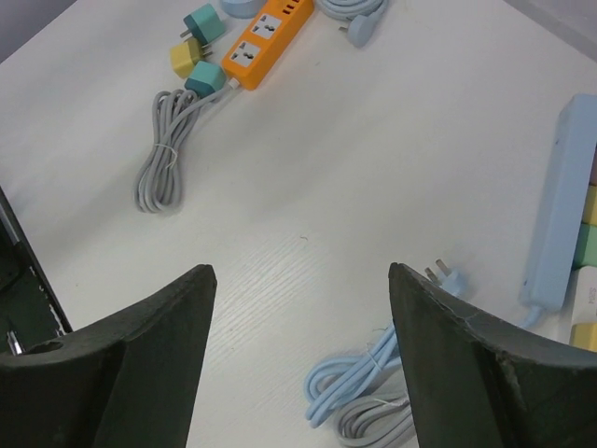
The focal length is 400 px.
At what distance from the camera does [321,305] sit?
1.495ft

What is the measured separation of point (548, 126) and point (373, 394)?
0.356 metres

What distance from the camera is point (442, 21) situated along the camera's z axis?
52.2 centimetres

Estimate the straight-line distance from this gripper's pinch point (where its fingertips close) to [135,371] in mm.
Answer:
77

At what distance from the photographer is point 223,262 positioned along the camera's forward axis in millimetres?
498

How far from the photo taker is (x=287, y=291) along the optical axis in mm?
469

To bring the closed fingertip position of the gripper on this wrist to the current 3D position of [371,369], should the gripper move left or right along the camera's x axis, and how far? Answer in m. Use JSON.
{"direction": "right", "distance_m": 0.072}

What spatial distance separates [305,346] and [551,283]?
25.4 cm

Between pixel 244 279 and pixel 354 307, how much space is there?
13.4cm

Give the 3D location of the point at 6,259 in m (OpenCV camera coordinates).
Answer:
(-0.409, 0.049, 0.564)

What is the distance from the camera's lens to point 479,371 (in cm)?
7.1

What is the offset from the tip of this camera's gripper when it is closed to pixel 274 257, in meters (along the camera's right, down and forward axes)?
(-0.029, 0.022, 0.335)

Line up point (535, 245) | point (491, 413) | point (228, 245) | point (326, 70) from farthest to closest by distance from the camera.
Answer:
point (326, 70) → point (228, 245) → point (535, 245) → point (491, 413)

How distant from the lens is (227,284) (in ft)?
1.604

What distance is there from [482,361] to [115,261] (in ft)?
1.771

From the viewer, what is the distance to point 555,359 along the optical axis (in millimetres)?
62

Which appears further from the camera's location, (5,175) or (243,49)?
(5,175)

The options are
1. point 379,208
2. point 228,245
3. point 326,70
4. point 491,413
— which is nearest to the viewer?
point 491,413

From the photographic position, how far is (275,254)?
48.5 cm

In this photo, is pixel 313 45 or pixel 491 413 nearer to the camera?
pixel 491 413

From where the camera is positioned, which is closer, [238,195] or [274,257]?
[274,257]

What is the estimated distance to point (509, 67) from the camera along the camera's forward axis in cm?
48.3

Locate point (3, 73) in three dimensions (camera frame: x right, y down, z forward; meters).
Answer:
(-0.502, -0.256, 0.688)

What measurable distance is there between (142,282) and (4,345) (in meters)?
0.207

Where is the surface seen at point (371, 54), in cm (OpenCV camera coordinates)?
(9.7, -22.4, 53.2)

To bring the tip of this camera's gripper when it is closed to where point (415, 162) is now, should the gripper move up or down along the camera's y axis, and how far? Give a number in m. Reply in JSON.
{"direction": "up", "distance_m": 0.090}

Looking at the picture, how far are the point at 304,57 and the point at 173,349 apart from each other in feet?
1.718
